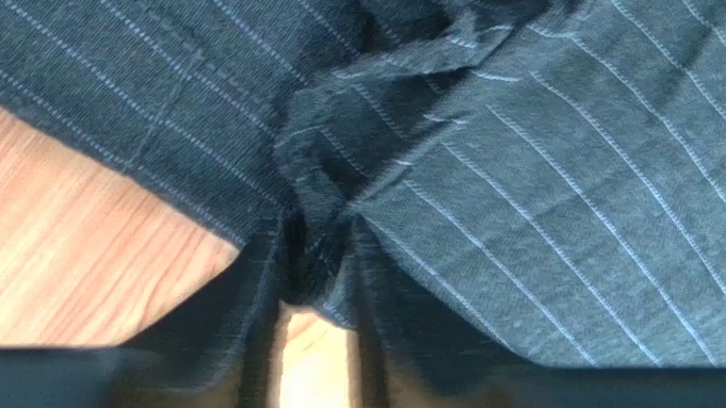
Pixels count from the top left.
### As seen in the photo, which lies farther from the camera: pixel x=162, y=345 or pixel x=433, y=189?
pixel x=433, y=189

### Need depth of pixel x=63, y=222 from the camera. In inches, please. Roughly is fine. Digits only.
6

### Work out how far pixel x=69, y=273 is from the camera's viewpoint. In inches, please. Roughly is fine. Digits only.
6

